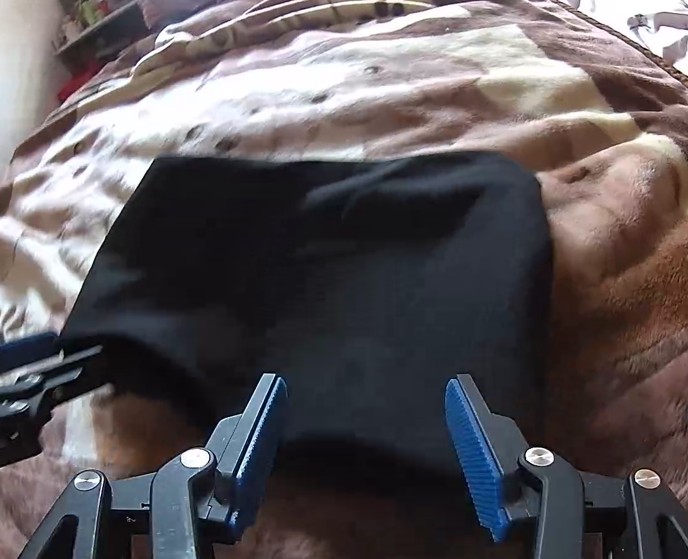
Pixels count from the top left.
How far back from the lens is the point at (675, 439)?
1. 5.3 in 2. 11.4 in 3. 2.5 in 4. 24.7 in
1.
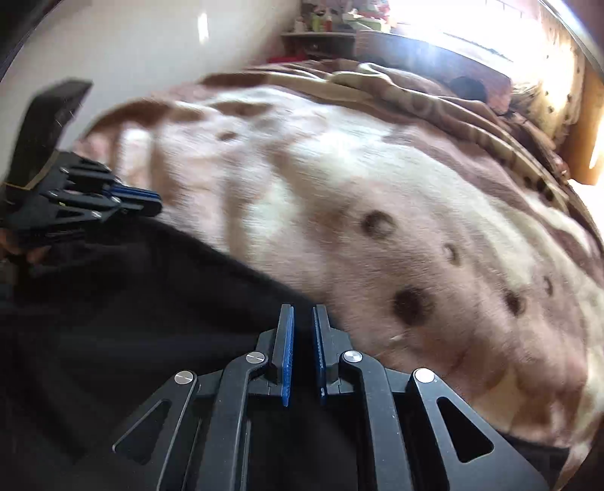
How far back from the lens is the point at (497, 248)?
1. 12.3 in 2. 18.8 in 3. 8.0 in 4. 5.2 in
3.
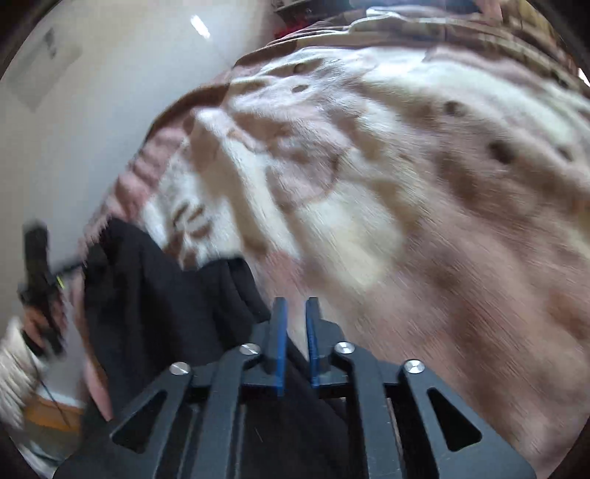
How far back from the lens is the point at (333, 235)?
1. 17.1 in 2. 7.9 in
2.
